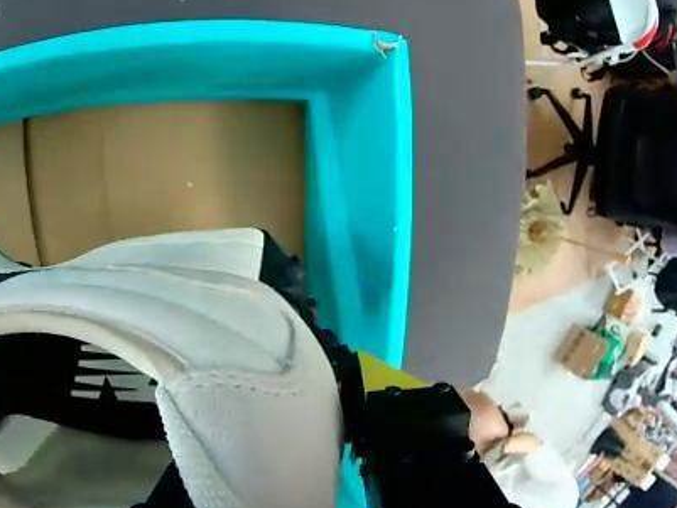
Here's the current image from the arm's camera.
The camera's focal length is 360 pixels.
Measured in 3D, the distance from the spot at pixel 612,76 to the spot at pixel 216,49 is 2221 mm.
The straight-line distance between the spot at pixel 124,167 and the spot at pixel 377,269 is 183 mm.
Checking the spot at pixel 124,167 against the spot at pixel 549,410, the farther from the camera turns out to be the spot at pixel 549,410.
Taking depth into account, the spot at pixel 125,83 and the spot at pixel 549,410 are 2804 mm apart.
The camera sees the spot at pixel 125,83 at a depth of 142 mm.
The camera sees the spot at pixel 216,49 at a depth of 106 mm.
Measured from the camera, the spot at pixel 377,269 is 157 mm away.
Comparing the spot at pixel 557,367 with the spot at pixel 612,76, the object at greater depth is the spot at pixel 557,367.
